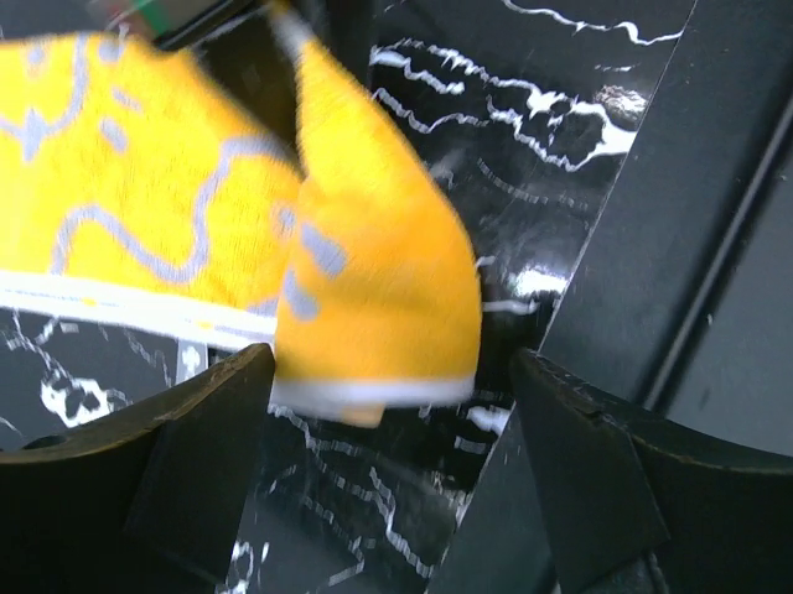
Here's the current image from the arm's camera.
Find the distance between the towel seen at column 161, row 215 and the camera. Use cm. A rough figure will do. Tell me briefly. 20 centimeters.
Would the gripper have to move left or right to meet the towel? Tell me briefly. Should be left.
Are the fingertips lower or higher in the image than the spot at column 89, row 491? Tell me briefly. In the image, the fingertips appear higher than the spot at column 89, row 491.
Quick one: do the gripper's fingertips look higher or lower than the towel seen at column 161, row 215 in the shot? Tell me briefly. The gripper's fingertips are lower in the shot.
